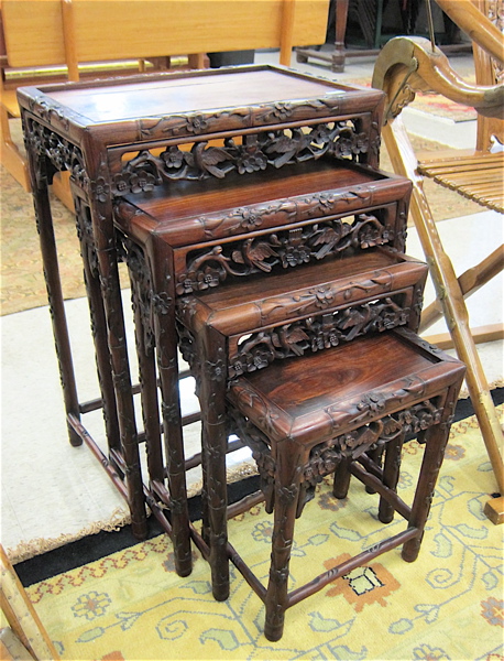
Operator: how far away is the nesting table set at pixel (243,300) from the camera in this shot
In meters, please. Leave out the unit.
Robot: 1.500
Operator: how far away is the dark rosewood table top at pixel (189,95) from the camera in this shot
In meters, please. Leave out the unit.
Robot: 1.662
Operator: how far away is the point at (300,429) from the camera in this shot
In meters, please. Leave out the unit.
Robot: 1.400
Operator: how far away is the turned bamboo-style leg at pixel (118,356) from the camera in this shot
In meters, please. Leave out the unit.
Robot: 1.640
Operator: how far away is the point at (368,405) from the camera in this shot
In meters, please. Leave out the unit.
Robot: 1.454
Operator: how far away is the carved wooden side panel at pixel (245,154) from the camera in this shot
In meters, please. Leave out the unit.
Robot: 1.582
